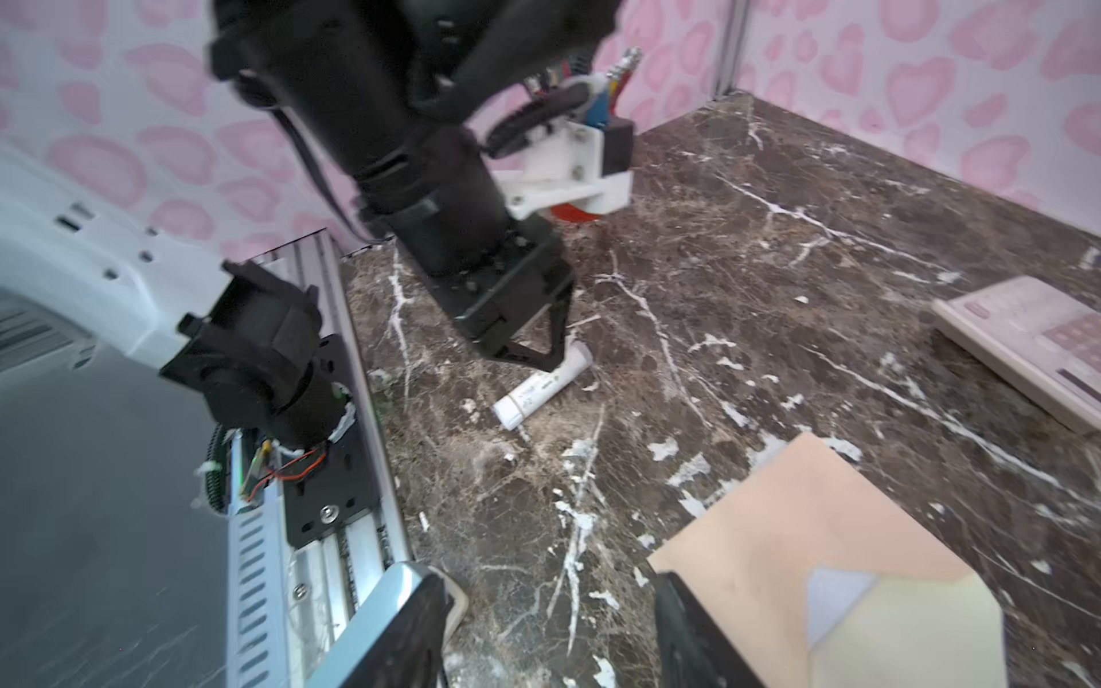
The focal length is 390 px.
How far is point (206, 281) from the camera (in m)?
0.239
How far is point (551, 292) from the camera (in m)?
0.199
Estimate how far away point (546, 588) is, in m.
0.265
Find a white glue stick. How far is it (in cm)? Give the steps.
Position in the image: (518, 405)
Edges: (499, 420), (587, 348)
Apparent size = sqrt((587 - 499)^2 + (420 - 348)^2) = 114 px
Real size: about 9.8 cm
Distance from the camera = focal length * real size / apparent size = 390 * 9.8 / 114 = 33.5 cm
